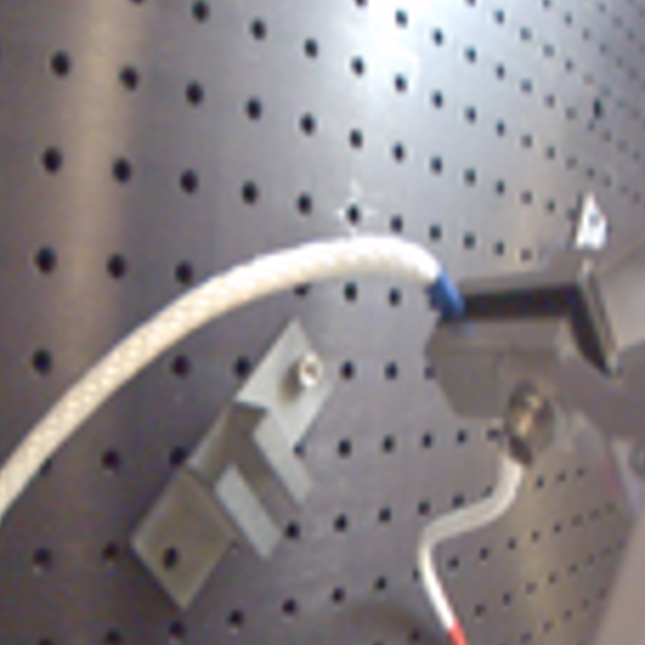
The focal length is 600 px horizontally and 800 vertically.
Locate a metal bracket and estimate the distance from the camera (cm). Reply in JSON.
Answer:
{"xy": [240, 489], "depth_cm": 18.8}

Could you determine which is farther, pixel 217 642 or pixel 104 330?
pixel 217 642

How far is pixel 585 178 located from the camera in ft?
1.18

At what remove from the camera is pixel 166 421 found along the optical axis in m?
0.20

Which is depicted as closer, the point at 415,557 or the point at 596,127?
the point at 415,557

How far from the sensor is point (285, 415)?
226 millimetres

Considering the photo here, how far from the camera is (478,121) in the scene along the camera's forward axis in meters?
0.29

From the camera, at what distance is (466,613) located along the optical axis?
29.8 centimetres

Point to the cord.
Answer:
(229, 285)

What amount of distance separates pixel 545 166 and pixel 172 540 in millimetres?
260

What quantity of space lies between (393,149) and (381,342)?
0.220 feet

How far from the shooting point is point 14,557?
0.557ft

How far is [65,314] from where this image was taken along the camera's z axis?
180 millimetres

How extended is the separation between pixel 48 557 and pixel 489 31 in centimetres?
28.4

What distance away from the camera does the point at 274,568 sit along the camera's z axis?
0.748 feet

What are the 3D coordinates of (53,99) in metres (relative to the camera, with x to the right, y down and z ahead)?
(-0.087, -0.055, 0.176)

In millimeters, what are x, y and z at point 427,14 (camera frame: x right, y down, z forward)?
(51, -113, 273)

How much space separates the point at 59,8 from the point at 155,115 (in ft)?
0.14

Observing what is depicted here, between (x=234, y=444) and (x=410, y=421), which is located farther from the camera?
(x=410, y=421)
